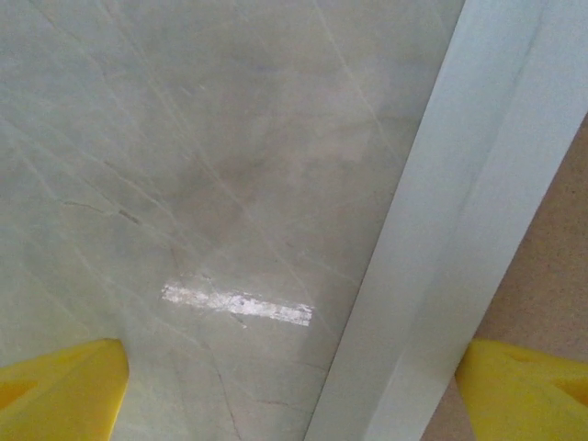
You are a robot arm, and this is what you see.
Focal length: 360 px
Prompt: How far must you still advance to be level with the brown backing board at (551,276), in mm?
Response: 28mm

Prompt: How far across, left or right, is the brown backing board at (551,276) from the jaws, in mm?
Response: right by 85mm

